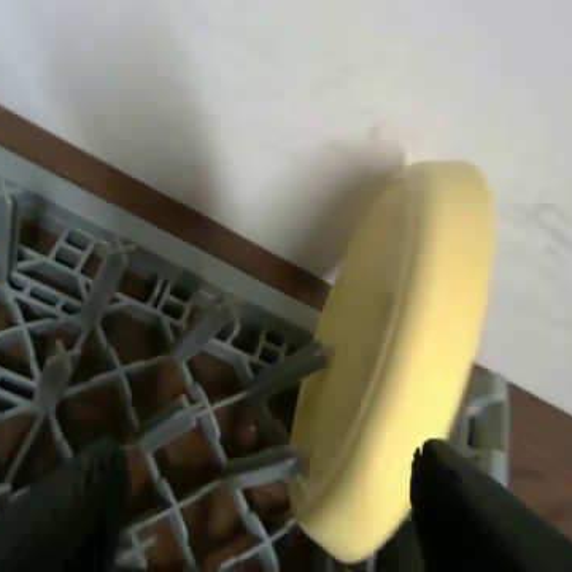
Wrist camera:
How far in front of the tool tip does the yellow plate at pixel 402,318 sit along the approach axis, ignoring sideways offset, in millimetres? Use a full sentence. The fingertips would draw even with the yellow plate at pixel 402,318 after a forward move of 80 mm.
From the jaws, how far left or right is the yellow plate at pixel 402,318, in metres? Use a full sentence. The horizontal offset in the image from the tool tip to the yellow plate at pixel 402,318 is 0.047 m to the right.
